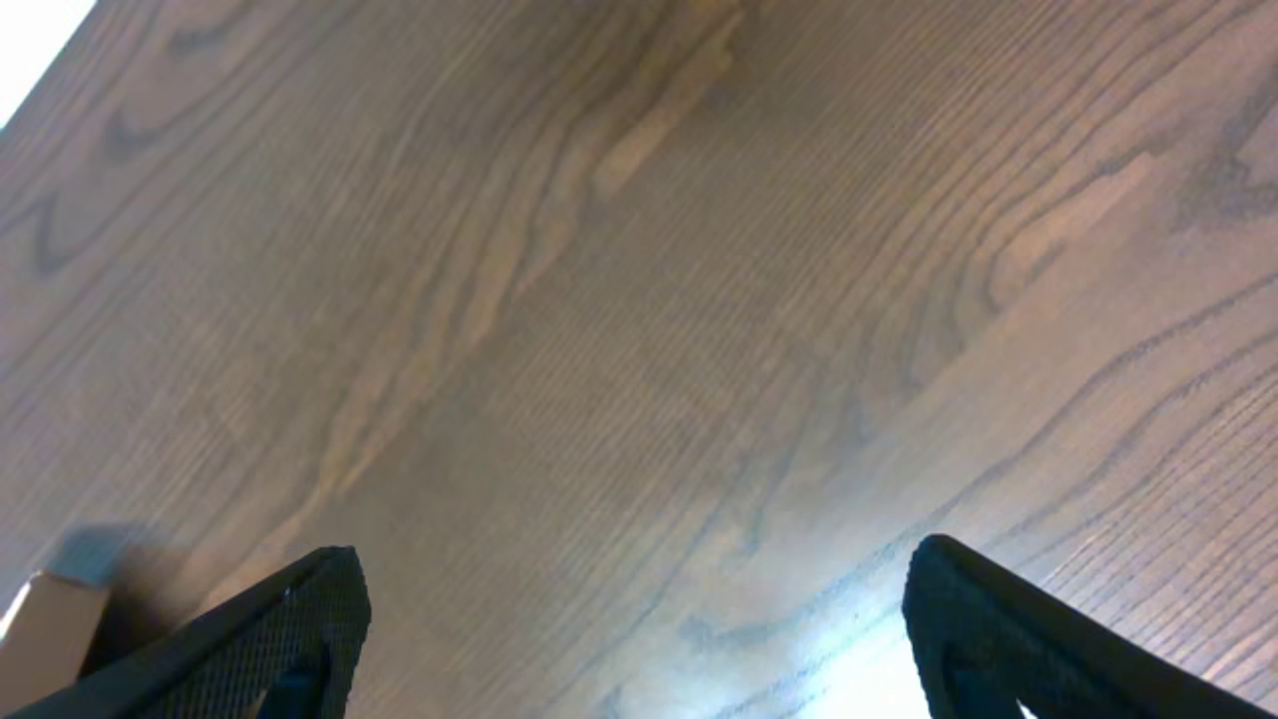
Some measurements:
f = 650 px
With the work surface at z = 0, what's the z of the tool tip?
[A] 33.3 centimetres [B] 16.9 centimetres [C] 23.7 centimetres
C
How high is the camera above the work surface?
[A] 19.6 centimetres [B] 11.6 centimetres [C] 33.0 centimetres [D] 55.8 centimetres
C
